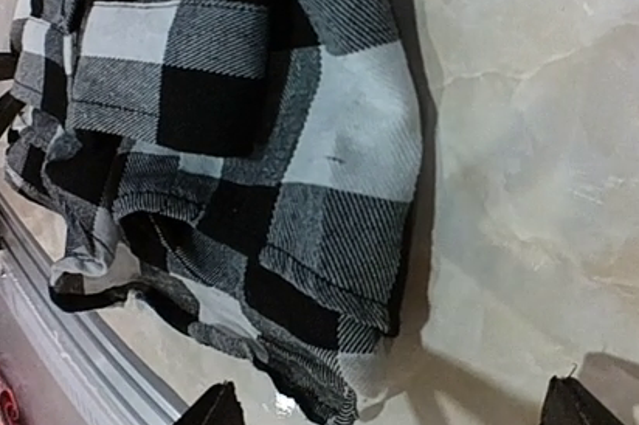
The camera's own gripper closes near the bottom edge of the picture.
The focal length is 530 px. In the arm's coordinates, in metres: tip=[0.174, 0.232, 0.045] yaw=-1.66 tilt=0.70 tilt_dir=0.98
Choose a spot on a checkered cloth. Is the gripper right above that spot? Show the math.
Checkered cloth: at (221, 121)
Going straight down, the gripper lands at: (481, 337)
Gap right in the picture ≈ -0.066 m
Gap up in the picture ≈ 0.053 m
Picture right, in the arm's axes = (cos(yaw), sin(yaw)) = (cos(-1.66), sin(-1.66)) = (-0.089, -0.996)
Picture up, in the arm's axes = (-sin(yaw), cos(yaw)) = (0.996, -0.089)
Move = gap right × picture right + gap up × picture up = -0.066 × (-0.089, -0.996) + 0.053 × (0.996, -0.089) = (0.059, 0.061) m
New position = tip + move = (0.174, 0.232) + (0.059, 0.061) = (0.233, 0.293) m
Length of the move = √(0.059² + 0.061²) = 0.085 m
Lined up (within 0.02 m)? 0.085 ≥ 0.02, so no
